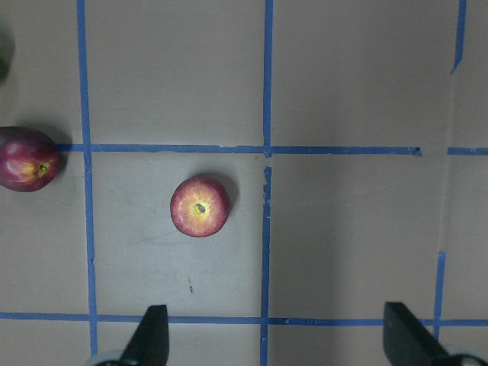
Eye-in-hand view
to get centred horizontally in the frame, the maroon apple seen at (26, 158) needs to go right.
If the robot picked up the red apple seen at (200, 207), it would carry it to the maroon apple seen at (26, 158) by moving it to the left in the frame.
